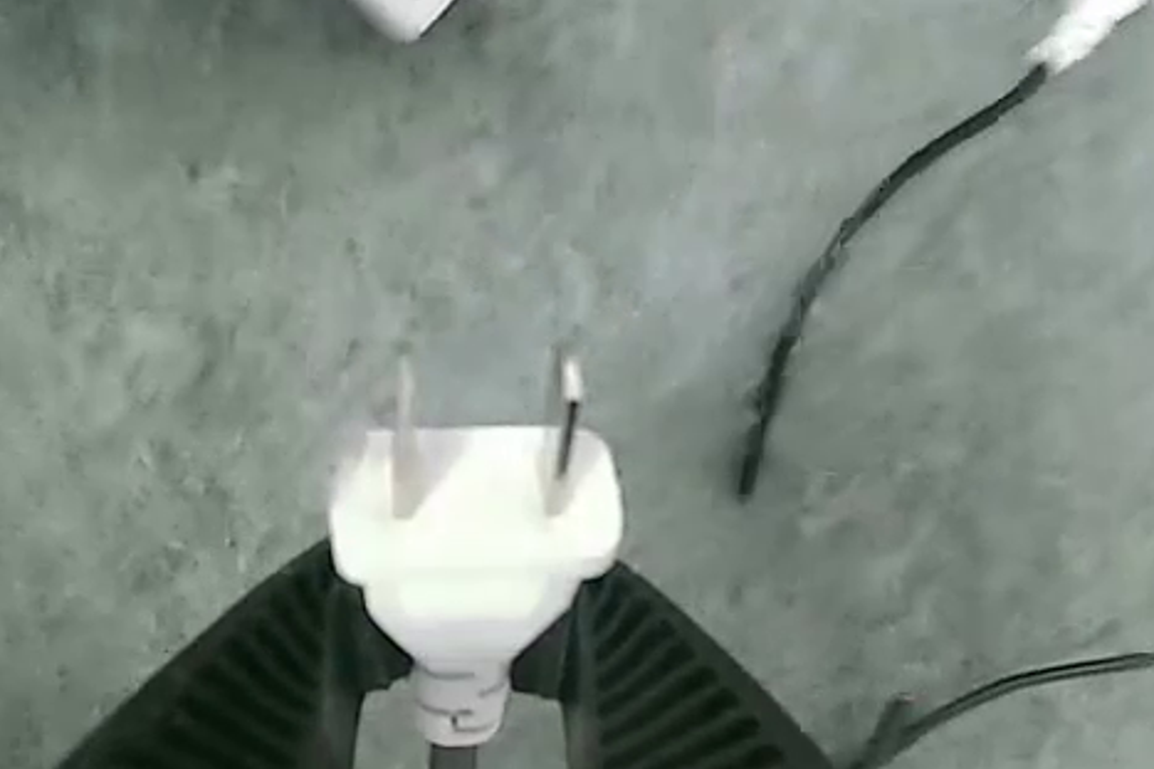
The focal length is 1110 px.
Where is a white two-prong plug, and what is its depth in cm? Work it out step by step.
Location: (470, 530)
Opposite edges: (335, 557), (617, 548)
Size in pixels = sqrt((617 - 335)^2 + (557 - 548)^2) = 282 px
Physical size ≈ 2.8 cm
Distance from the camera = focal length * physical size / size in pixels = 1110 * 2.8 / 282 = 11.0 cm
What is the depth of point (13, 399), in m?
0.23
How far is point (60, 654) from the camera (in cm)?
24.3
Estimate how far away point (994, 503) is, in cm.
29.5
